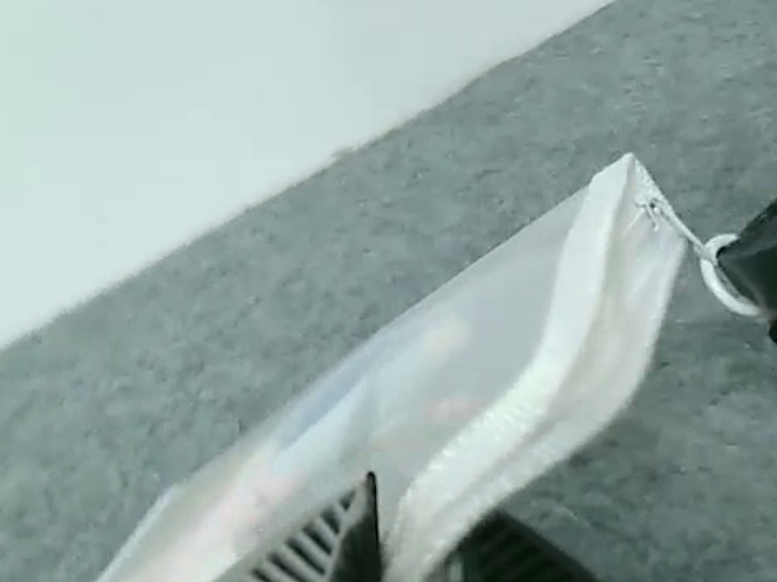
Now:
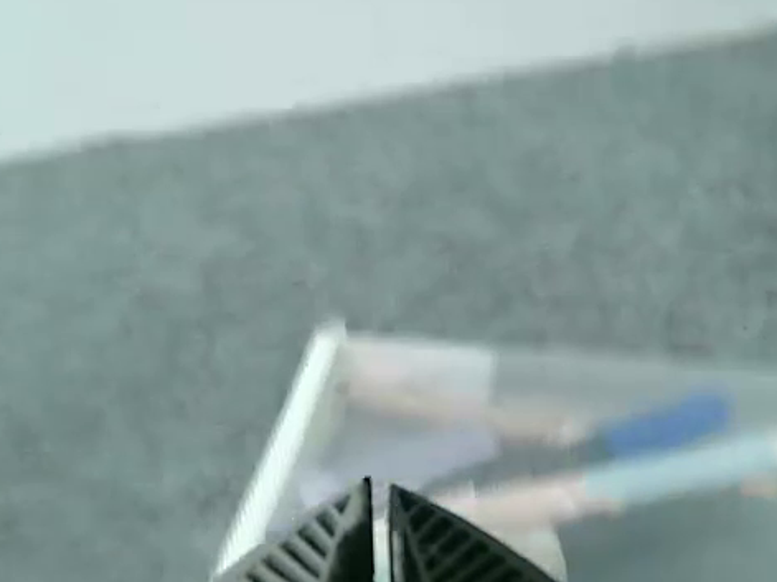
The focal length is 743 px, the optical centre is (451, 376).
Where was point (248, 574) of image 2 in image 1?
on the gripper
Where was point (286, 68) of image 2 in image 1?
[31, 299]
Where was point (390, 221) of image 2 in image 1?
[175, 413]
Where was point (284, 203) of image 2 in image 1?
[71, 433]
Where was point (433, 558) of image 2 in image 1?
on the gripper
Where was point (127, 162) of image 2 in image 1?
out of view
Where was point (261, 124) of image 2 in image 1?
[27, 358]
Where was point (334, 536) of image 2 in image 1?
on the gripper
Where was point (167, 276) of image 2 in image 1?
out of view
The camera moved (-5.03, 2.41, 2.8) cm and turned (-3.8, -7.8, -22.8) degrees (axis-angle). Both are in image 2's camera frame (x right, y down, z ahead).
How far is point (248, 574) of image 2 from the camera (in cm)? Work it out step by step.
Same point in image 1: it moves with the camera, so can't triangulate
Depth: about 10.1 cm
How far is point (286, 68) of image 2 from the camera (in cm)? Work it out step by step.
Same point in image 1: (31, 299)
Lens distortion: small
Without the rotation = (31, 299) rotated by (3.8, 7.8, 22.8) degrees = (216, 125)
Shift in x = 216 - 286 = -70 px
Pixels from centre = 216 - 451 = -235 px
Depth = (focal length * move right - pixels from centre * move ahead) / shift = (743 * (-5.03) - (-235) * 2.8) / (-70) = (-3737.29 - (-658)) / (-70) = -3079.29 / (-70) = 44.0 cm
